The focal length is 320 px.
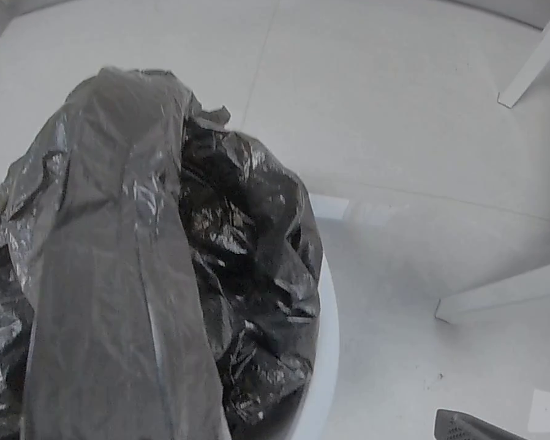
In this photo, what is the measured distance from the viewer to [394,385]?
1.077ft

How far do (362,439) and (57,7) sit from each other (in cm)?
110.0

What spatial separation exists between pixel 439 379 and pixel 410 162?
0.287 metres

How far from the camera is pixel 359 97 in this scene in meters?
0.462

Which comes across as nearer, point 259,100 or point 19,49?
point 259,100

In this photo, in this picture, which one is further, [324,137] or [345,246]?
[324,137]

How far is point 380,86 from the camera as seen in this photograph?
1.533 feet

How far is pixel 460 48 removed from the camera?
49.1cm

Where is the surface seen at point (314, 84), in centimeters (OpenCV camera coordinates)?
(6.0, -21.0, 47.5)

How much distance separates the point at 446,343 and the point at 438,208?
0.175 meters

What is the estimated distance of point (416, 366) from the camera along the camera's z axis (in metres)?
0.334

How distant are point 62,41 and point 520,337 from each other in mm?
999

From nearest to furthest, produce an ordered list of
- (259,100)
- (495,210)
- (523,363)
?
1. (523,363)
2. (495,210)
3. (259,100)

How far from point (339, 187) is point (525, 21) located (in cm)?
59.1

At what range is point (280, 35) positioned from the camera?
1.699 feet

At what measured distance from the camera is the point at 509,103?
436 millimetres

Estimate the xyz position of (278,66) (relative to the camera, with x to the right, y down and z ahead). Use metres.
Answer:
(0.006, -0.248, 0.493)

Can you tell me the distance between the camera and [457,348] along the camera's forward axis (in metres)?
0.335

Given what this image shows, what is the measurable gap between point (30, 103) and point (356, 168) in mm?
631

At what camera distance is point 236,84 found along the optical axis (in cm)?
48.6

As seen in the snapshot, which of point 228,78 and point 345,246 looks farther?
point 228,78

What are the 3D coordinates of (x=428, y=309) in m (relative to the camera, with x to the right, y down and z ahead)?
(0.189, 0.106, 0.355)

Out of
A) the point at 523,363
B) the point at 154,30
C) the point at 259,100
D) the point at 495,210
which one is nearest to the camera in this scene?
the point at 523,363
